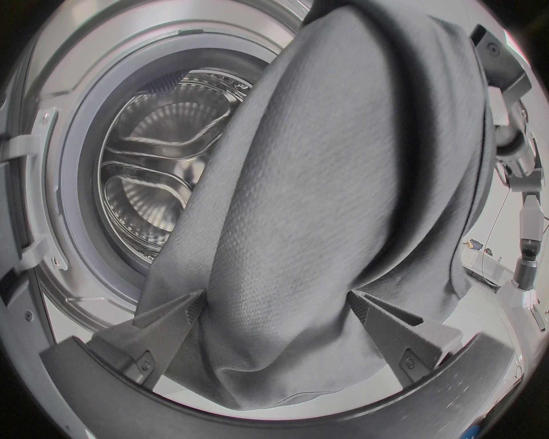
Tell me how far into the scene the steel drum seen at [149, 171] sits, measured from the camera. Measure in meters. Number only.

0.286

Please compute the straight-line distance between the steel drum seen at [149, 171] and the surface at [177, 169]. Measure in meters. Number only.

0.071

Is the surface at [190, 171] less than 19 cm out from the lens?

No.

